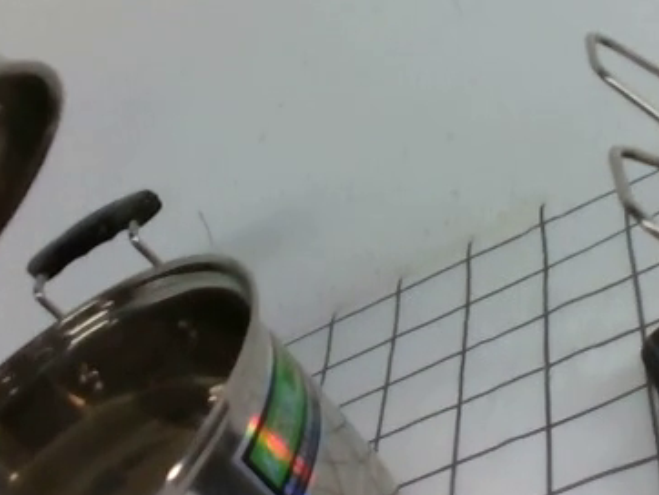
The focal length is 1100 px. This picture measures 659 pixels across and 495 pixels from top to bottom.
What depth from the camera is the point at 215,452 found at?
364 millimetres

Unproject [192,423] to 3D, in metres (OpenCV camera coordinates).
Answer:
(-0.064, 0.082, 0.523)

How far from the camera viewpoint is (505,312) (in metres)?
0.564

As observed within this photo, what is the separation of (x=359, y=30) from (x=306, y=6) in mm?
29

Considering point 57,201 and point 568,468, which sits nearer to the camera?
point 568,468

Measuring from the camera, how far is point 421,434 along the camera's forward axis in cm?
53.0

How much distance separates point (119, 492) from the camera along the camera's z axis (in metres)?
0.526

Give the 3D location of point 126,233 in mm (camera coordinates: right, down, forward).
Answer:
(-116, -8, 643)

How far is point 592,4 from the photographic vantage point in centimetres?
53.2

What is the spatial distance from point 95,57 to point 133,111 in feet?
0.115

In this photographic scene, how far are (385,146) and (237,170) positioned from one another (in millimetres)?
82

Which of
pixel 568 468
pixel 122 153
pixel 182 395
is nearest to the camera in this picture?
pixel 568 468

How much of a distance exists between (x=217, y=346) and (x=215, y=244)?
147 millimetres

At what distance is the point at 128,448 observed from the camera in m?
0.526

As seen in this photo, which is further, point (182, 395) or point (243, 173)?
point (243, 173)

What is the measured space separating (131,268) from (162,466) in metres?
0.163

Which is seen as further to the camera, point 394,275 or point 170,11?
point 394,275

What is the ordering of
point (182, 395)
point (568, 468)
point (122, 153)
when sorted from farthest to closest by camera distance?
point (122, 153), point (182, 395), point (568, 468)

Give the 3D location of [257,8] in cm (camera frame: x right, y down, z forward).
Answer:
(-3.5, -11.8, 54.7)

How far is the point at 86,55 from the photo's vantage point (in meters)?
0.571

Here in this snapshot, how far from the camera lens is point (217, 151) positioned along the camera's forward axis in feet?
1.975

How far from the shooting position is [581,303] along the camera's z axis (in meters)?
0.529

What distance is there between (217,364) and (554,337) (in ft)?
0.520
